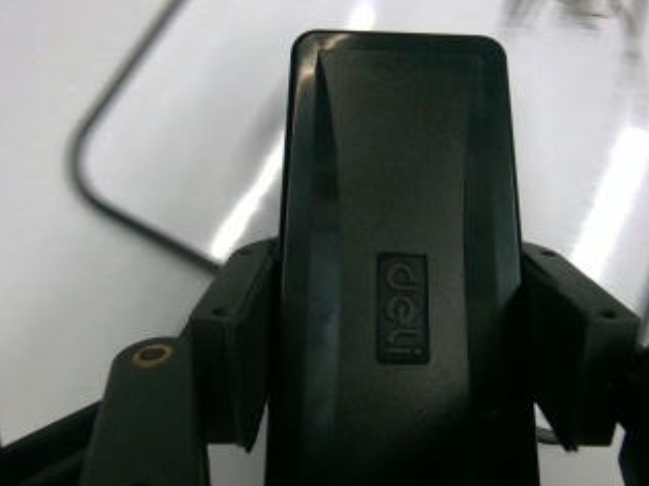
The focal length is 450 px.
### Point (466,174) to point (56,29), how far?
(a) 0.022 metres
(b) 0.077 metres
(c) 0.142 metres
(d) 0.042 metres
c

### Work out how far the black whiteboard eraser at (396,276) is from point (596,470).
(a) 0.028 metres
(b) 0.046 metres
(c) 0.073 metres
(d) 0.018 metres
c

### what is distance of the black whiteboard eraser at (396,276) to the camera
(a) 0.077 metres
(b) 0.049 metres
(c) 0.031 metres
a

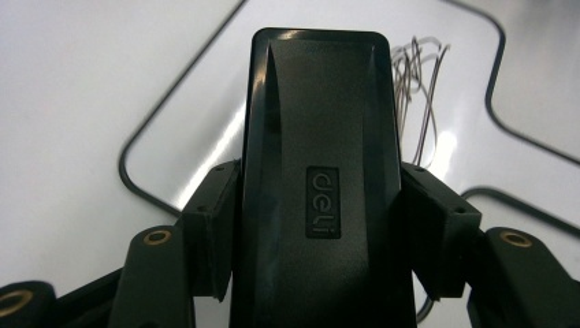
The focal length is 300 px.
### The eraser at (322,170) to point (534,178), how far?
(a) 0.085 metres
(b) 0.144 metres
b

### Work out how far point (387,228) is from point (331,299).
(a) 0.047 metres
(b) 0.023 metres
b

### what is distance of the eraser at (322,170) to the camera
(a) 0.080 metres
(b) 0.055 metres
a

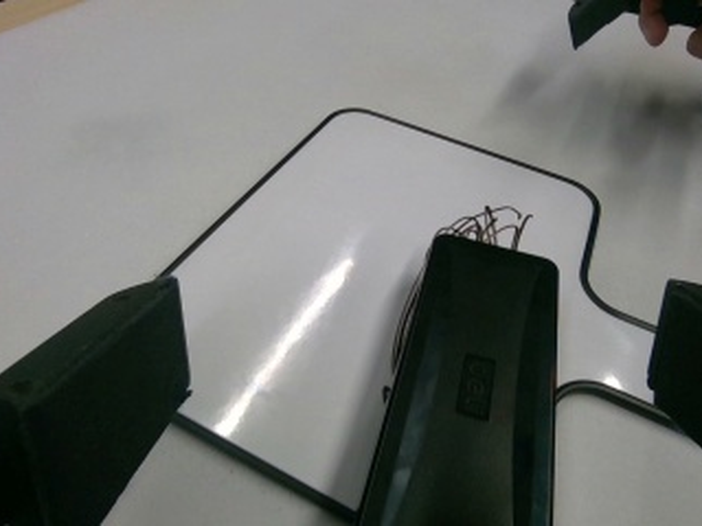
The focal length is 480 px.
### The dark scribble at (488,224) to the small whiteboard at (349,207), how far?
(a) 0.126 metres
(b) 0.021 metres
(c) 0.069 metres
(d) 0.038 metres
c

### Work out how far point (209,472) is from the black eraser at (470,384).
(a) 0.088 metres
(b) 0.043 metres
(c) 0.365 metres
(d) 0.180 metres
a

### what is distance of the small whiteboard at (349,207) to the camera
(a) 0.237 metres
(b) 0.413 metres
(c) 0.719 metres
a

